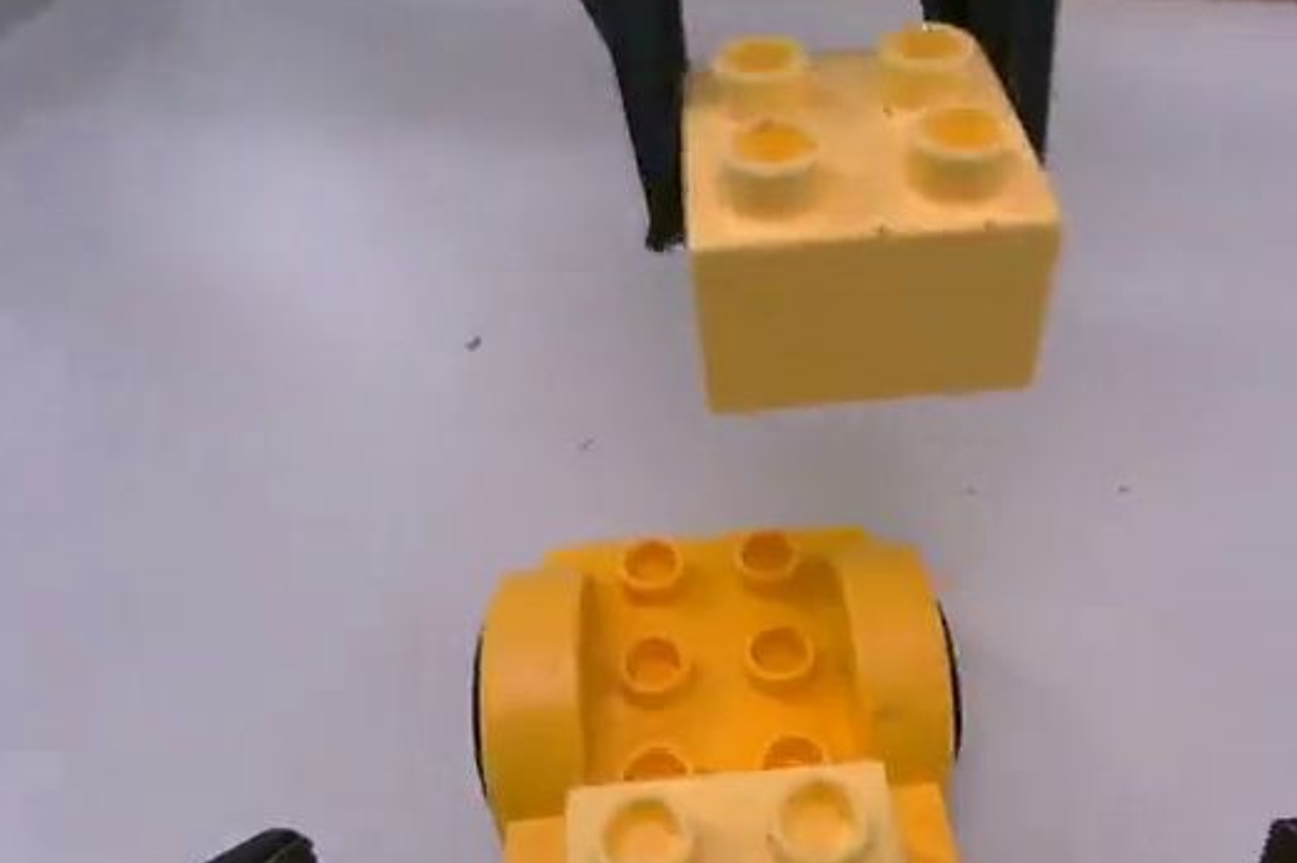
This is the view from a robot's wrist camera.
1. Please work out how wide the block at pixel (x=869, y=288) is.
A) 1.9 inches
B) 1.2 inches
B
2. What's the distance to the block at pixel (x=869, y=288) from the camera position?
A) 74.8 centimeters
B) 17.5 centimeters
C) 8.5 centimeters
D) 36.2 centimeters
C
